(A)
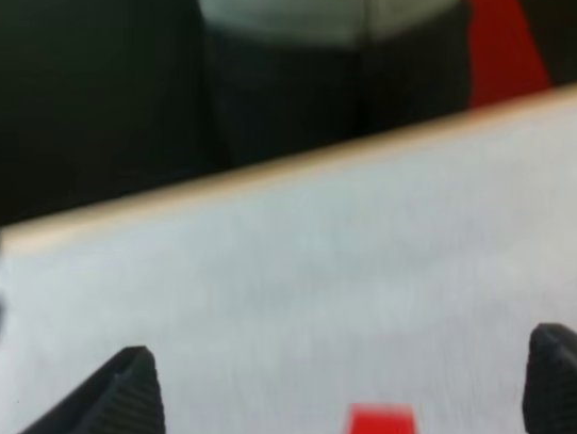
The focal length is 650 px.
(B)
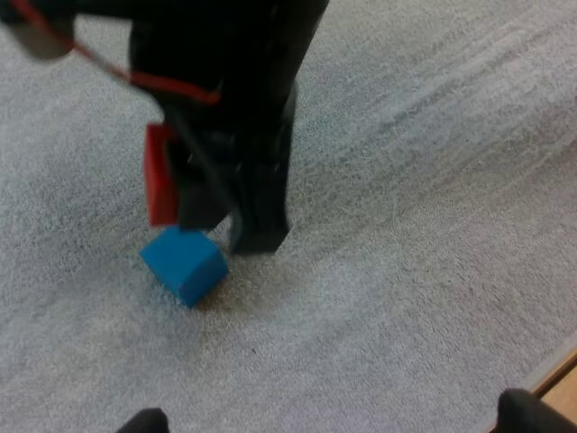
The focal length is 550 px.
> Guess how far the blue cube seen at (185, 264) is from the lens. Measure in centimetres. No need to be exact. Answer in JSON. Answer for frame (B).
{"estimate_cm": 28}
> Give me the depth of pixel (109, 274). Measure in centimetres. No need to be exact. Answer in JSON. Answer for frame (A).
{"estimate_cm": 53}
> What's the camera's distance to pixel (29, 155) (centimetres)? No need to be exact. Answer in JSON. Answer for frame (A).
{"estimate_cm": 105}
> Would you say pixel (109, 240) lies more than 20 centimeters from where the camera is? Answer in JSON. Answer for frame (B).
{"estimate": true}
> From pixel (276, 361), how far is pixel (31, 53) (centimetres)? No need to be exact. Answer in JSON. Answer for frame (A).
{"estimate_cm": 70}
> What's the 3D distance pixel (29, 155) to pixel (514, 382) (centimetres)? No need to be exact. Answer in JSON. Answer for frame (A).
{"estimate_cm": 88}
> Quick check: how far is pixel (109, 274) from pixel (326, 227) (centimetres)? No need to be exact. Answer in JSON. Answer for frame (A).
{"estimate_cm": 18}
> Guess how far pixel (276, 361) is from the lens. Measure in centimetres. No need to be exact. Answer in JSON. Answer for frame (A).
{"estimate_cm": 46}
